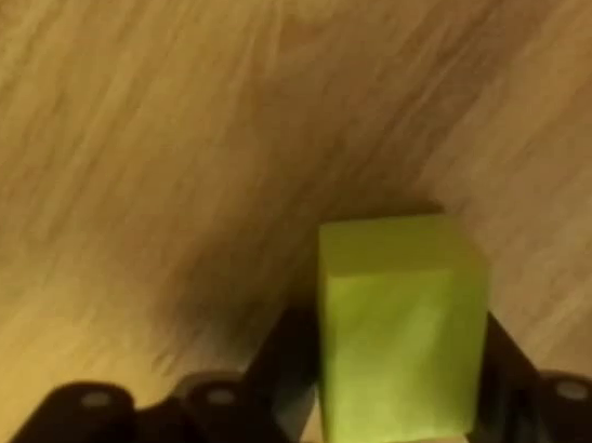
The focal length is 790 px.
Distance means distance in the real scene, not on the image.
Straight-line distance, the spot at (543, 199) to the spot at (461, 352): 44 millimetres.
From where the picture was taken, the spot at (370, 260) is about 139 millimetres away.
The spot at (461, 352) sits 141 millimetres from the camera.
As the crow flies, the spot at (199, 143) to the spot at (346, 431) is 59 millimetres.
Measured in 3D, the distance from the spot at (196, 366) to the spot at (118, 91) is 59 millimetres.
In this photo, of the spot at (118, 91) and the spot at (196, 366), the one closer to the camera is the spot at (118, 91).
